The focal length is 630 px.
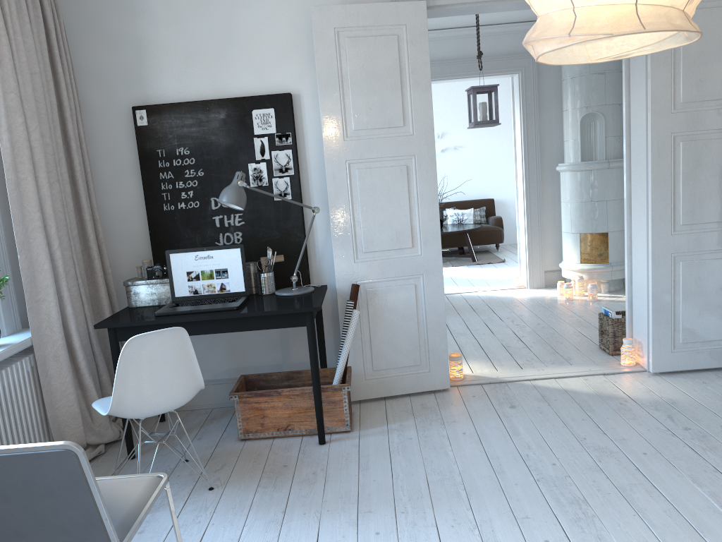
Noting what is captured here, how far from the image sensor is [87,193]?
3.65 metres

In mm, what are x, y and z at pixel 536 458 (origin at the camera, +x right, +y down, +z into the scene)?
(839, 838, 2980)

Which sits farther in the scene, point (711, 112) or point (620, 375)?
point (620, 375)

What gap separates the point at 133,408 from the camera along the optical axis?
271 centimetres

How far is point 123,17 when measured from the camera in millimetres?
3673

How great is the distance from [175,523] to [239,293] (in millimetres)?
1608

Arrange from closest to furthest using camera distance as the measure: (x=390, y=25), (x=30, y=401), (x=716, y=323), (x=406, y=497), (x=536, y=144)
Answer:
(x=406, y=497)
(x=30, y=401)
(x=390, y=25)
(x=716, y=323)
(x=536, y=144)

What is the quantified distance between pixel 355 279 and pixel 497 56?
3.91 meters

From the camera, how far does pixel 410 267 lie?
3.81 metres

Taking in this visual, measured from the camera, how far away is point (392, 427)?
3489mm

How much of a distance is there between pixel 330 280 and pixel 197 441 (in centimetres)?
124

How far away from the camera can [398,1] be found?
3.62 meters

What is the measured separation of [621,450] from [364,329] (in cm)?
157

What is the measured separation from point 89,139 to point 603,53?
3281mm

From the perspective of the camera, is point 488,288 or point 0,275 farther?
point 488,288

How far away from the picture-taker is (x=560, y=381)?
3989mm

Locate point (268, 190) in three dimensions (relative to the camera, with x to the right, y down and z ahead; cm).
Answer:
(-56, -55, 378)

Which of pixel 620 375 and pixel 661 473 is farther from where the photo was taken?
pixel 620 375

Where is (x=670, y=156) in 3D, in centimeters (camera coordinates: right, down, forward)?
(184, -75, 371)

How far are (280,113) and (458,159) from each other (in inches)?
291

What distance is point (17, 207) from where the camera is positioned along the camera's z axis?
2.97 metres

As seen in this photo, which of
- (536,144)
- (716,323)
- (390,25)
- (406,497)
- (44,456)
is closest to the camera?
(44,456)

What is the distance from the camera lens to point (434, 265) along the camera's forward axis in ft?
12.6
